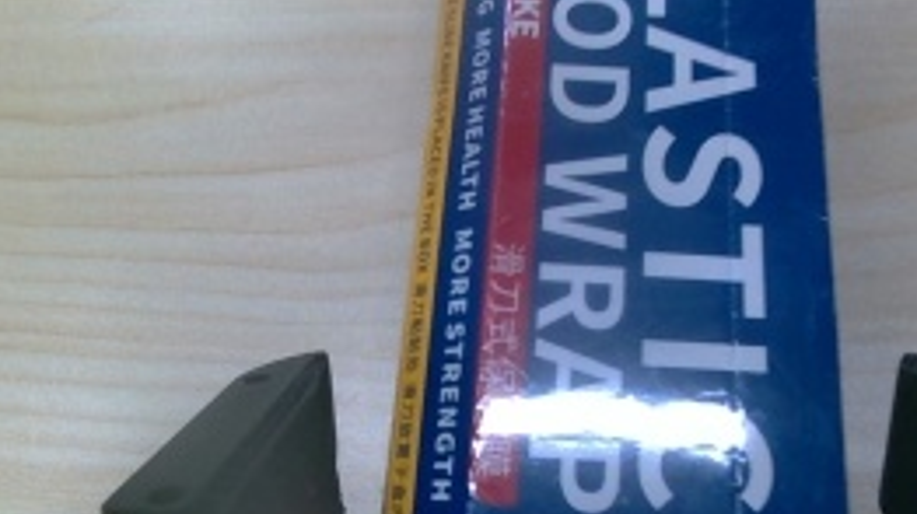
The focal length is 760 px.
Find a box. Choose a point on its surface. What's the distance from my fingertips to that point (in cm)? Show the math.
Where the fingertips would meet: pixel (601, 393), depth ≈ 11.2 cm
Box: pixel (638, 365), depth ≈ 8.3 cm
Ahead = object depth − fingertip depth = 8.3 − 11.2 = -2.9 cm
Right of the fingertips ≈ 0.2 cm
Down from the fingertips ≈ -0.5 cm
Total distance = √(ahead² + right² + down²) = √((-2.9)² + 0.2² + (-0.5)²) = 2.9 cm
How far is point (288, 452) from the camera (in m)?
0.082
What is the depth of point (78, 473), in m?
0.143
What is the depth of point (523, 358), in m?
0.084
